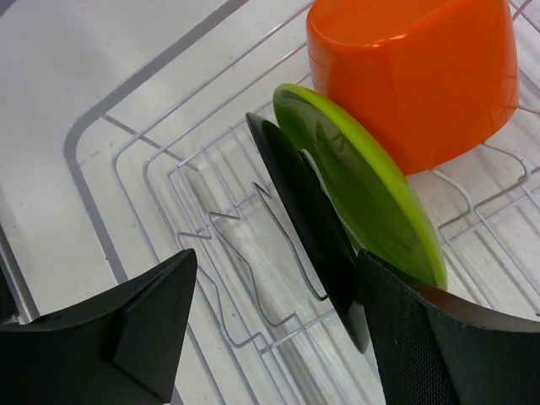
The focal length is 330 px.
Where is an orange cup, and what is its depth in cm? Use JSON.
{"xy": [423, 71], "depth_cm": 14.4}
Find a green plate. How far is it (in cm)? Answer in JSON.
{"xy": [380, 208], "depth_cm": 14.1}
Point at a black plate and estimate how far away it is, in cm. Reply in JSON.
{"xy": [310, 210], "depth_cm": 13.2}
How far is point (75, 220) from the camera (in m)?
0.348
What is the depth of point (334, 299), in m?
0.128
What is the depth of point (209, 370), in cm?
28.2
